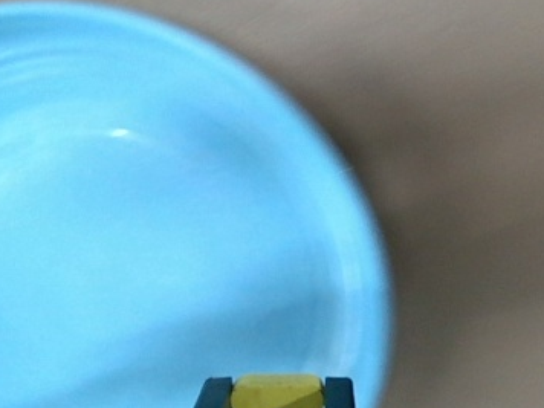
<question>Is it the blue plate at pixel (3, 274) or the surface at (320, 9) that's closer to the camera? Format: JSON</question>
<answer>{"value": "surface at (320, 9)"}</answer>
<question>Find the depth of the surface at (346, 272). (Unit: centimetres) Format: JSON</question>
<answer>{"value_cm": 18.8}</answer>
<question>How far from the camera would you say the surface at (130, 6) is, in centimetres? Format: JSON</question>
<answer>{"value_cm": 18.9}</answer>
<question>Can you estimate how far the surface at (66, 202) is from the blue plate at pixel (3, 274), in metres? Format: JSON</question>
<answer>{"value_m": 0.036}</answer>
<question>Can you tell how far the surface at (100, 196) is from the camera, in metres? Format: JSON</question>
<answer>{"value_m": 0.202}</answer>
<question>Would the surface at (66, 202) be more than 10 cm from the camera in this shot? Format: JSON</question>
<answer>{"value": true}</answer>
